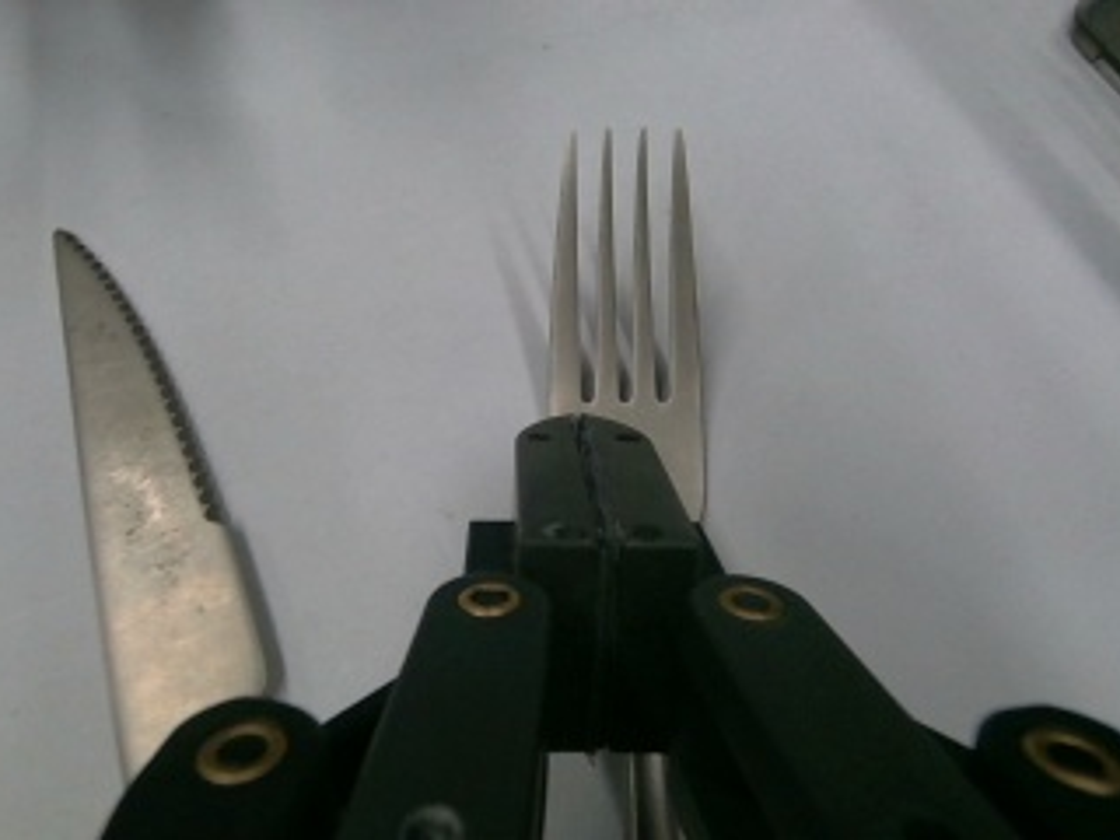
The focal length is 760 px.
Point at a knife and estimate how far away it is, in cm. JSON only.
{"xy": [187, 663], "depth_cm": 10.3}
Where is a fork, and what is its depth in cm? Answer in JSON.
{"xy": [642, 393], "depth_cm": 10.6}
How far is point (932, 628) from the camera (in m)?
0.102
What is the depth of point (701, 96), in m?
0.149
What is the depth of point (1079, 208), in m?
0.132
